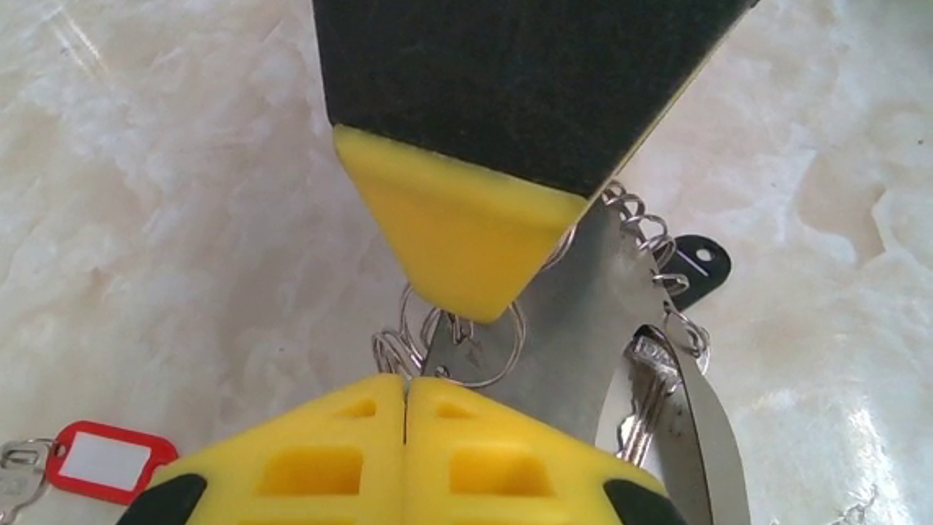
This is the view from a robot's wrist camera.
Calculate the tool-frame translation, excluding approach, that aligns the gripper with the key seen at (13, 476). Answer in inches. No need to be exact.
5 to the left and 5 down
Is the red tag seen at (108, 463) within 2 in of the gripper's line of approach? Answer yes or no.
no
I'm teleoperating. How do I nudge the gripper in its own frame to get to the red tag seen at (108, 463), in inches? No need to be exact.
4 to the left, 4 down and 3 forward
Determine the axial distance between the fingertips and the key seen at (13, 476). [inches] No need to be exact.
3
